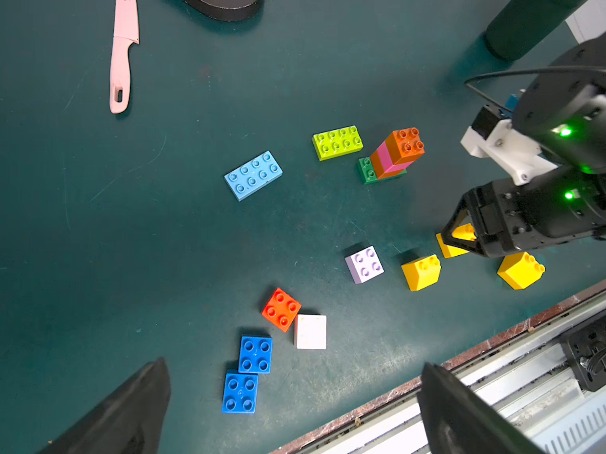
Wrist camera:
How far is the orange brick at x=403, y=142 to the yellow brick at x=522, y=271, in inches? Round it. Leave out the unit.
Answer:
9
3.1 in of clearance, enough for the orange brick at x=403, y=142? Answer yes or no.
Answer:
Yes
